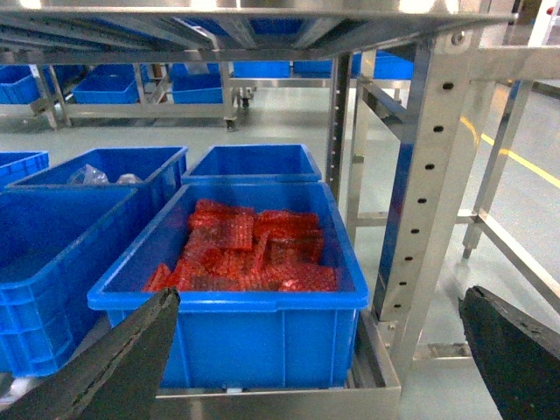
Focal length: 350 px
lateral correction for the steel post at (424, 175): Right
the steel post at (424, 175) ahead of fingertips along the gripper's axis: 34cm
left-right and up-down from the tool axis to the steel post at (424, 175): Right: 16cm / down: 11cm
